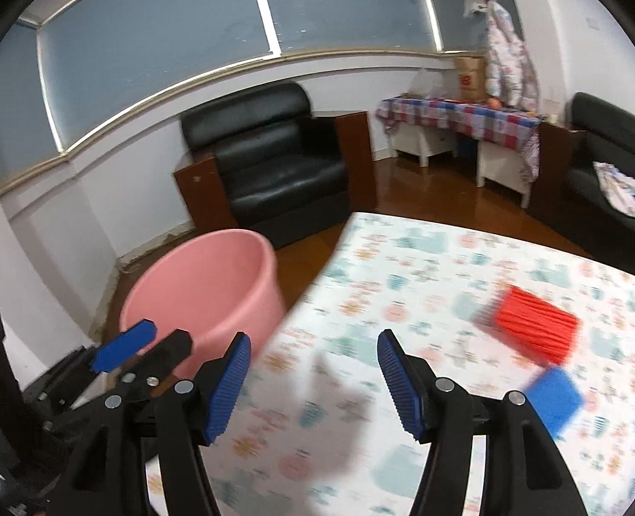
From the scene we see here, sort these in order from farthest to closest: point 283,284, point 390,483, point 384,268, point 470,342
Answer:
point 283,284 > point 384,268 > point 470,342 > point 390,483

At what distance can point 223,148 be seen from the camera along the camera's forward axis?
1260 millimetres

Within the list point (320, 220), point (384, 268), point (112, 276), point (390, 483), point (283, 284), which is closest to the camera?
point (390, 483)

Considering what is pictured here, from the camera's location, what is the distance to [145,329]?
0.154m

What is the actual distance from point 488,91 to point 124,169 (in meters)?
2.355

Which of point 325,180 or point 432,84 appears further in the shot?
point 432,84

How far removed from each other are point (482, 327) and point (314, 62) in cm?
183.1

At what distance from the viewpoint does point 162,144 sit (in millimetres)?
1309

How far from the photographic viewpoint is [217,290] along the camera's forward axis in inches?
16.07

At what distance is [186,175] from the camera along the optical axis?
2.865 feet

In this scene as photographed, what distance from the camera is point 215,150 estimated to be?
1248 mm

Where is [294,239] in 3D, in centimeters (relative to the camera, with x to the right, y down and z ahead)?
(-11.0, -8.8, 122.6)

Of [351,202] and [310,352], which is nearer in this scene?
[310,352]

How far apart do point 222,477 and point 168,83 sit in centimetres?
180.2

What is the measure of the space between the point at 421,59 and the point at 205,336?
97.92 inches

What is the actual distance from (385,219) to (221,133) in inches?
50.84

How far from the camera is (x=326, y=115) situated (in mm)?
1091

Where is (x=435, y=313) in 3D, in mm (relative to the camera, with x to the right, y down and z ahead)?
(114, 53, 228)

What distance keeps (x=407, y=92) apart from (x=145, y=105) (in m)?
1.925

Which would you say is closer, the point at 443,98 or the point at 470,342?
the point at 470,342

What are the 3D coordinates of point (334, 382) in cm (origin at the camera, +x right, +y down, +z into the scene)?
(1.4, 10.3, 19.7)

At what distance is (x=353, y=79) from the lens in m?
1.573

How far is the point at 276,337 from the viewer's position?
0.776ft
